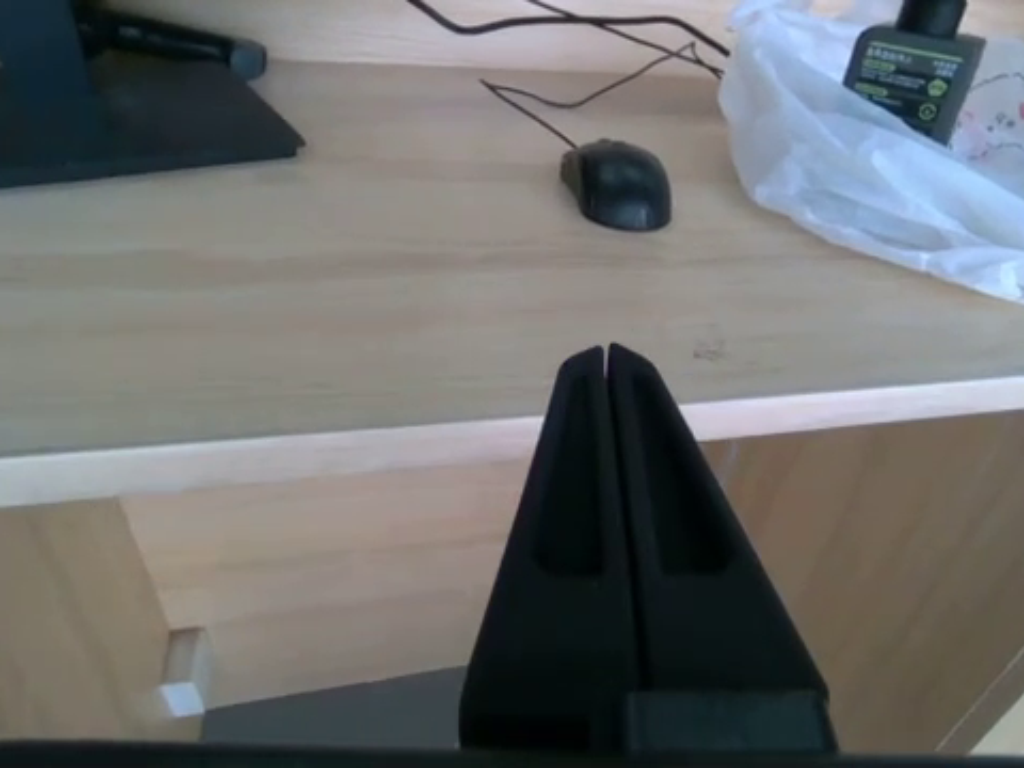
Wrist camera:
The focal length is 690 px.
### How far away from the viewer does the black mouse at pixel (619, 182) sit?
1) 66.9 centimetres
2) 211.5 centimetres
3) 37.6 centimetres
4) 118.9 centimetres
3

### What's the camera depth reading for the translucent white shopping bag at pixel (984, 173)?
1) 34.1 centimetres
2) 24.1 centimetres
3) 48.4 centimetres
1

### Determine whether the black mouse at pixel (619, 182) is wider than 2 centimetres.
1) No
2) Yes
2

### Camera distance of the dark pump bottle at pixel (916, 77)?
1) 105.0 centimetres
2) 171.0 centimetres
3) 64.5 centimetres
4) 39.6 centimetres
4

